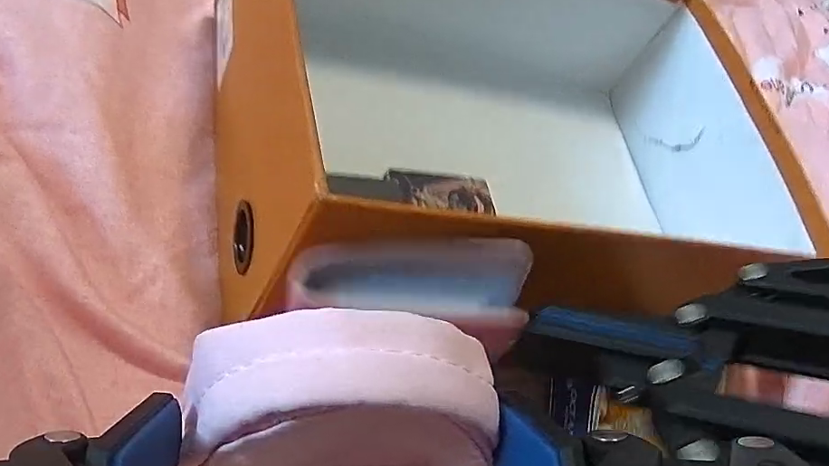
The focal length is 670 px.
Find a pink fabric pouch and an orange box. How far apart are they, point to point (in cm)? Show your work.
Pink fabric pouch: at (326, 425), depth: about 11.9 cm
Orange box: at (395, 22), depth: about 37.1 cm
Difference in the image plane: about 16.2 cm
Depth difference = 37.1 - 11.9 = 25.2 cm
Straight-line distance = sqrt(difference in the image plane^2 + depth difference^2) = sqrt(16.2^2 + 25.2^2) = 30.0 cm
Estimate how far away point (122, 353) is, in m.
0.219
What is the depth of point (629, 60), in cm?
41.7
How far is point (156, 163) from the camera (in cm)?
27.8
